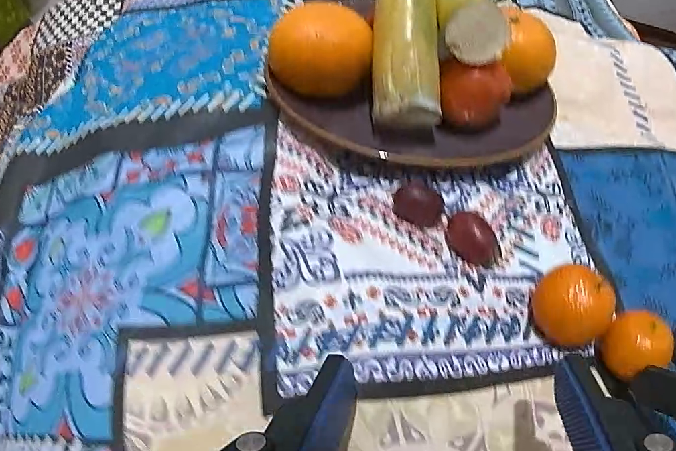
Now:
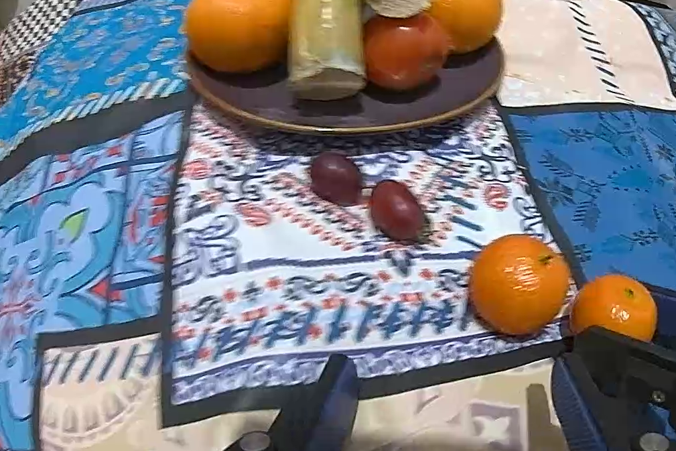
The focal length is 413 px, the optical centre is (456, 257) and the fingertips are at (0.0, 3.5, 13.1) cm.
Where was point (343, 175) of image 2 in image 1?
[427, 202]
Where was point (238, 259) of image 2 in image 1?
[335, 269]
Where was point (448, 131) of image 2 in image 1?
[509, 166]
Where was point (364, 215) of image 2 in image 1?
[441, 238]
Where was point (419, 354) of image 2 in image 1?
[493, 359]
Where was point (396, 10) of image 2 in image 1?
[473, 56]
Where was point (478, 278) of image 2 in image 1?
[539, 298]
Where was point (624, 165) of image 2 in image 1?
[655, 204]
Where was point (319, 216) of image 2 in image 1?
[402, 235]
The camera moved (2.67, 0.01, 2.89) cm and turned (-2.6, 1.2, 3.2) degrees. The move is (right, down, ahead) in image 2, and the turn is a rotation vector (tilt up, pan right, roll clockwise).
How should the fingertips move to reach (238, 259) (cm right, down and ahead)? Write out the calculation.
In image 1: (335, 269)
Lens distortion: too large to triangulate
Depth ≈ 13.8 cm
Right of the camera ≈ -8.1 cm
Down from the camera ≈ 0.1 cm
Offset = (right, down, depth) - fingertips = (-8.1, 0.1, 13.8) - (0.0, 3.5, 13.1) = (-8.1, -3.4, 0.7) cm
If I closed now, would that point be between the fingertips? no
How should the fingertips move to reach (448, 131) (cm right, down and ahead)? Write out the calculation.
In image 1: (509, 166)
Lens distortion: small
Corrected for the turn = (509, 166) rotated by (2.6, -1.2, -3.2) degrees = (495, 144)
Disparity in x = 495 - 448 = 47 px
Pixels from centre = 495 - 456 = 39 px
Depth = (focal length · move right - pixels from centre · move ahead) / disparity = (413 · 2.67 - 39 · 2.89) / 47 = (1102.71 - 112.71) / 47 = 990 / 47 = 21.1 cm
Right of the camera ≈ -0.4 cm
Down from the camera ≈ -6.7 cm
Offset = (right, down, depth) - fingertips = (-0.4, -6.7, 21.1) - (0.0, 3.5, 13.1) = (-0.4, -10.2, 8.0) cm
If I closed now, would that point be between the fingertips? no
